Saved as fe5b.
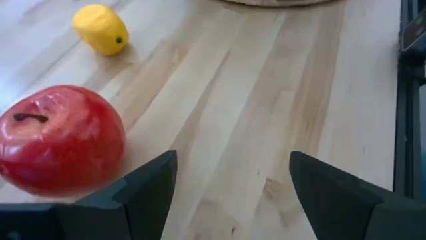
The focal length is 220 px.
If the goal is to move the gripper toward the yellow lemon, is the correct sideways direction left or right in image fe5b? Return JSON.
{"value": "left"}
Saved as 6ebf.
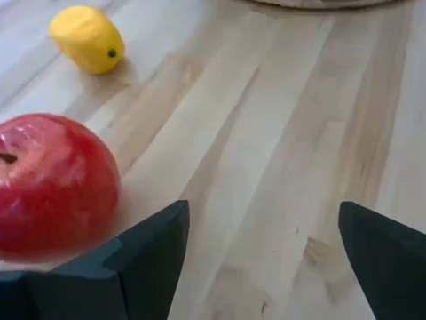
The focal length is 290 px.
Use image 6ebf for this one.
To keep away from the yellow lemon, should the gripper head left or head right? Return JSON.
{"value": "right"}
